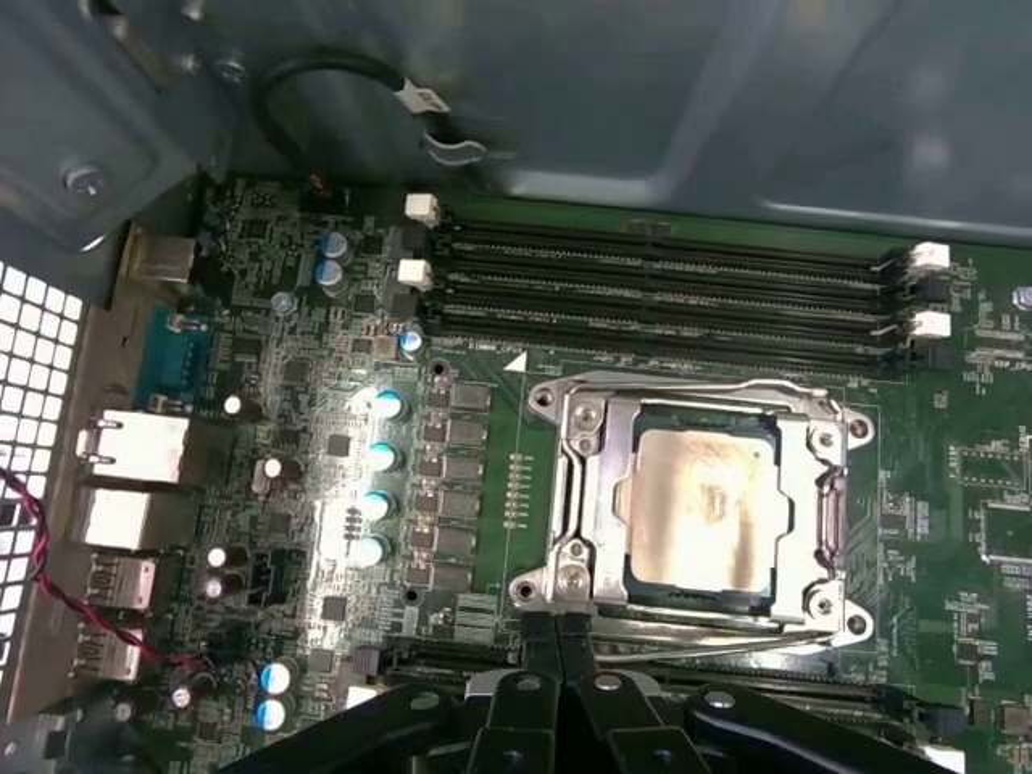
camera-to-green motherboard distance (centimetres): 18.6
